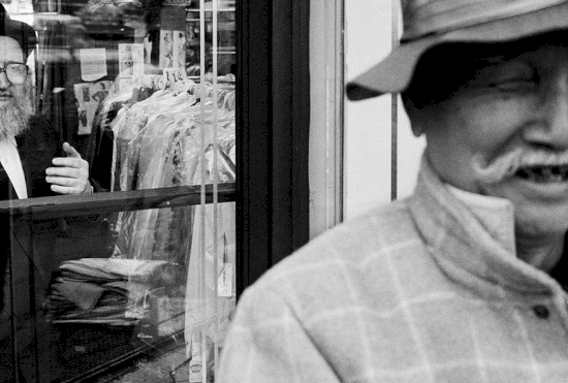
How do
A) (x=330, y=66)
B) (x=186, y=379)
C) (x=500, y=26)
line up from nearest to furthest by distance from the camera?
1. (x=500, y=26)
2. (x=330, y=66)
3. (x=186, y=379)

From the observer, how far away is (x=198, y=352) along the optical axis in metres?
2.96

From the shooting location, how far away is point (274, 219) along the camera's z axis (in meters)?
2.62

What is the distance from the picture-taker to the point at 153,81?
121 inches

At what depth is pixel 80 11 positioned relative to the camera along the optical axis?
3057mm

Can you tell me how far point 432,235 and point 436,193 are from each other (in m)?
0.05

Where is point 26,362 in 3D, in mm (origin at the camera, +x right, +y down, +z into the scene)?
(-880, 587, 3080)

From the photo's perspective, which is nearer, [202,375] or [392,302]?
[392,302]

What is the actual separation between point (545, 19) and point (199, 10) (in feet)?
6.52

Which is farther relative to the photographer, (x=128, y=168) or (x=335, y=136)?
(x=128, y=168)

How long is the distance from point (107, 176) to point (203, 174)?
0.46 metres

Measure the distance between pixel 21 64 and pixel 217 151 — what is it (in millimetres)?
808

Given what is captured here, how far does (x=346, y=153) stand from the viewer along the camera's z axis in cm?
251

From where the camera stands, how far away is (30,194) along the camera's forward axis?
3.11m

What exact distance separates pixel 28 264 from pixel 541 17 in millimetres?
2399

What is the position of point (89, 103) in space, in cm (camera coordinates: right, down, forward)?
(-67, -30, 308)

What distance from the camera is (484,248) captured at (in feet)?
3.44

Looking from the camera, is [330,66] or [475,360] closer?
[475,360]

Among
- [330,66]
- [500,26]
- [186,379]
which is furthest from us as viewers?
[186,379]

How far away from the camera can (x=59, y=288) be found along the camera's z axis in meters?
3.11

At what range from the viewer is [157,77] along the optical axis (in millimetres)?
3065

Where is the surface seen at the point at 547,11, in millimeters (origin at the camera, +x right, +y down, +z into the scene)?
(295, -202, 1050)

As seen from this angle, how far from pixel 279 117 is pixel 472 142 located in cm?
147
